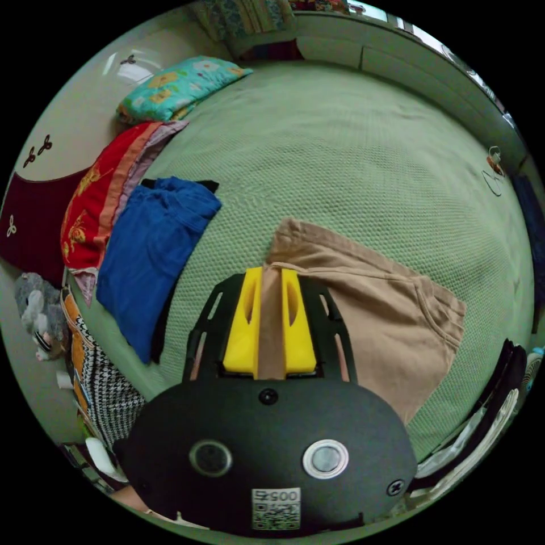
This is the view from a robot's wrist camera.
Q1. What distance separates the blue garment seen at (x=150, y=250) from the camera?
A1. 21.8 centimetres

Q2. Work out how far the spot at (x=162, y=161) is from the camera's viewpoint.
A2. 31.0 centimetres

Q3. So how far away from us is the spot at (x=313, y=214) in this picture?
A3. 20.4 centimetres

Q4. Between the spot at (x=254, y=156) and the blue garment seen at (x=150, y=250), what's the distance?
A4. 24.5 centimetres

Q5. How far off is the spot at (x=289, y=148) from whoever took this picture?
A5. 23.2 centimetres

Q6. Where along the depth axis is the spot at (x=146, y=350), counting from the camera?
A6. 21.2 centimetres

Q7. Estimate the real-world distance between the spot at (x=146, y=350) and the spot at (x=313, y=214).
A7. 36.0 centimetres

